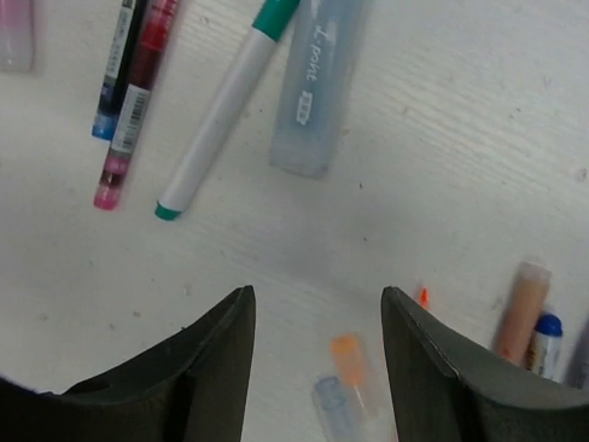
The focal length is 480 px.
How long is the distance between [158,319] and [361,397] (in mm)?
105

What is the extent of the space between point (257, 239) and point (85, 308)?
0.317 feet

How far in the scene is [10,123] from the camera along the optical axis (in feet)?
0.757

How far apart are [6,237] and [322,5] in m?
0.188

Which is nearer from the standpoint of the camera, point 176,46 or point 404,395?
point 404,395

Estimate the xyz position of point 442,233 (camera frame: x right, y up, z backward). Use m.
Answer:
(0.065, -0.006, -0.205)

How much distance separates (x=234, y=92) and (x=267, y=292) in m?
0.092

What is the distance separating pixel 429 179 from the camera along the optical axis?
202 mm

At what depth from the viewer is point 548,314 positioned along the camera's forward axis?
0.657 ft

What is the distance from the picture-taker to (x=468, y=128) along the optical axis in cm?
19.6

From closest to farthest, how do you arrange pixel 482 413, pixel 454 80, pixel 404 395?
pixel 482 413, pixel 404 395, pixel 454 80

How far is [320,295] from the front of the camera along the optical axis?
219 mm

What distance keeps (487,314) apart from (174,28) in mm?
188

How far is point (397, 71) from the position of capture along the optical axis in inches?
7.75

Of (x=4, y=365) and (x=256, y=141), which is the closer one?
(x=256, y=141)

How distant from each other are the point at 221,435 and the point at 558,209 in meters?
0.167

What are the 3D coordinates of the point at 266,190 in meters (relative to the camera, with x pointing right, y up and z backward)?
(-0.013, 0.014, -0.215)

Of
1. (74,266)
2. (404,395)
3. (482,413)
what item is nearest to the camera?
(482,413)

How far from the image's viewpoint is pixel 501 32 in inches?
7.38

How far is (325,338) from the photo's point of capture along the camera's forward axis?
223 millimetres

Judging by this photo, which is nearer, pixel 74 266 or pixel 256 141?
pixel 256 141

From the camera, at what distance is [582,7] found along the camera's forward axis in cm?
18.1

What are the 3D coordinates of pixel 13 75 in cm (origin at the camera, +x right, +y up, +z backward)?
(-13.0, 6.8, -22.6)
